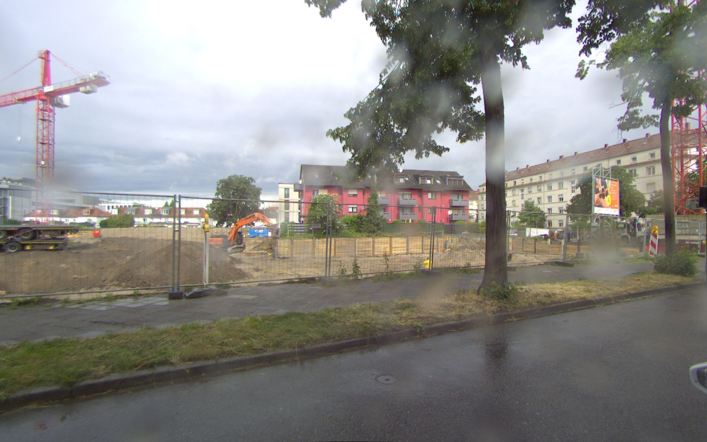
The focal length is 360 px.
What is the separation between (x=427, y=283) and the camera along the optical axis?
9.09m

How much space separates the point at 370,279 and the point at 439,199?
66104 mm

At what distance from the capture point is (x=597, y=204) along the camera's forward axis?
20.7m

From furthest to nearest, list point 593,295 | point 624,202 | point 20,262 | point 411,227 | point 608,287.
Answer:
point 411,227 → point 624,202 → point 20,262 → point 608,287 → point 593,295

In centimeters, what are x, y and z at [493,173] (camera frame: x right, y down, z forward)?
(280, -98, 743)

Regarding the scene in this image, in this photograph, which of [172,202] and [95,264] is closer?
[172,202]

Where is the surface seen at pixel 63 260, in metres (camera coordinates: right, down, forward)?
(-20.10, 2.44, 24.90)

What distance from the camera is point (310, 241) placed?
1816 inches

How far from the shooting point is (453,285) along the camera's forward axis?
862cm

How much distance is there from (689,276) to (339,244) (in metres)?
39.2

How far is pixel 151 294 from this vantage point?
2146cm

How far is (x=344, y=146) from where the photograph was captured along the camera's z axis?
322 inches

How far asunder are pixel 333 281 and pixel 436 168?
73.3 metres

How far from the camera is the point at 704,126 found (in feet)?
105

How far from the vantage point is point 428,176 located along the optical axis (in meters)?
73.6

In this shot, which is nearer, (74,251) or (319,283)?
(319,283)

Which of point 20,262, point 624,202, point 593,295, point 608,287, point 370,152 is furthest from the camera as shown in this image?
point 624,202

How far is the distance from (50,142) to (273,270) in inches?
2812

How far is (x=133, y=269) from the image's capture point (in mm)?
25625

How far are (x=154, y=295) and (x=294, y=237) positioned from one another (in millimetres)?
24237

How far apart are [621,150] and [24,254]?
9134 cm

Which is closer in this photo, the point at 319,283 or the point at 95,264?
the point at 319,283

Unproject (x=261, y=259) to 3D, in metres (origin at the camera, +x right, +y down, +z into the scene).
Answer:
(-10.45, 3.74, 39.98)
